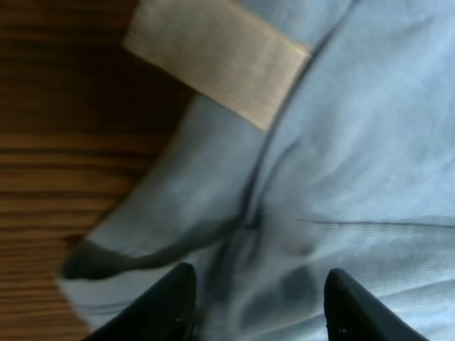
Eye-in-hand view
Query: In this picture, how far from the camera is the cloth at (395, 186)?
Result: 4.6 in
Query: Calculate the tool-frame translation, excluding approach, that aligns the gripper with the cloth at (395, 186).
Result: Right: 2.0 in; up: 0.6 in
